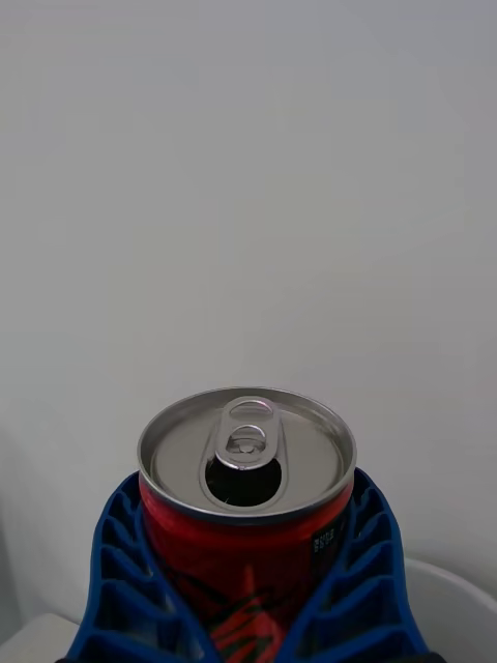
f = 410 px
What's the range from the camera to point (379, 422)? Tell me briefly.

Point (379, 422) appears at a camera distance of 24.6 cm.

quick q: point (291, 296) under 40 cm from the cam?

yes

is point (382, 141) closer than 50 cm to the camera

yes

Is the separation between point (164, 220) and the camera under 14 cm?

no

